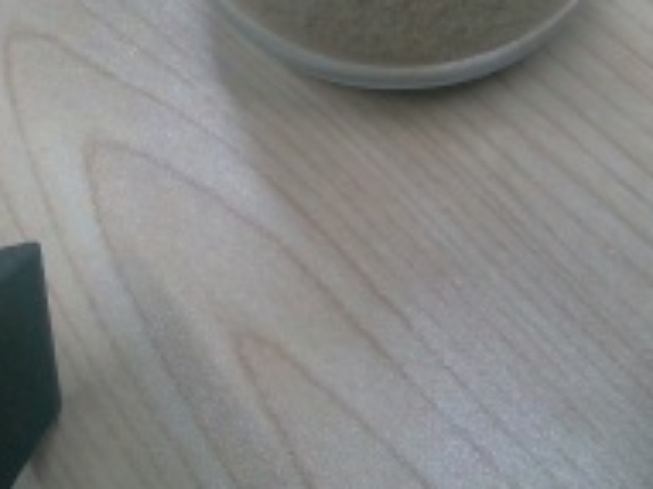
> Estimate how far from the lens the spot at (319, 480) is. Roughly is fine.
I'd say 11 cm.
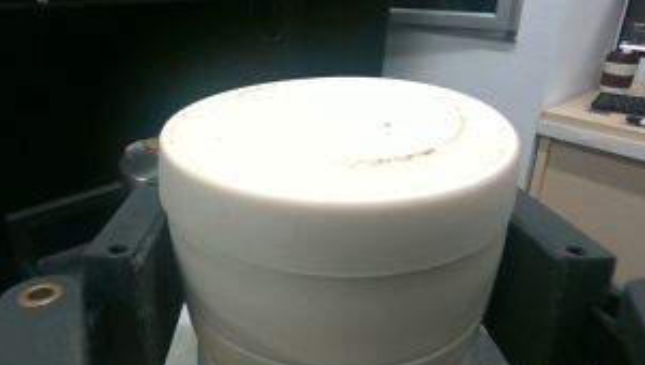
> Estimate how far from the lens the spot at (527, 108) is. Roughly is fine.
I'd say 129 cm.
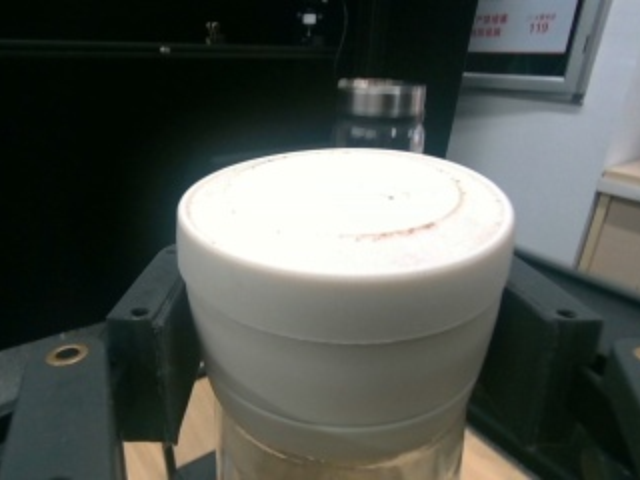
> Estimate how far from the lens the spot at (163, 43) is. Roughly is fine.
I'd say 114 cm.
